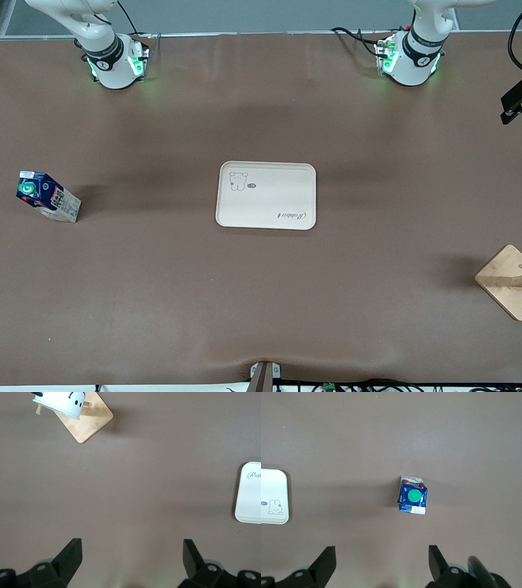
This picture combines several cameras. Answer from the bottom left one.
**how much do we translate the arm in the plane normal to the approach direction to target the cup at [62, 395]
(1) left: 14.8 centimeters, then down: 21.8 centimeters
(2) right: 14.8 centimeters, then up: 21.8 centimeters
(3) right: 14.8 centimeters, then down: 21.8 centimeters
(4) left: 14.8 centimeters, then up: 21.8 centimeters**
(4)

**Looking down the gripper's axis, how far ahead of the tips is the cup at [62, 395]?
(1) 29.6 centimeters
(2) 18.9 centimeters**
(2)

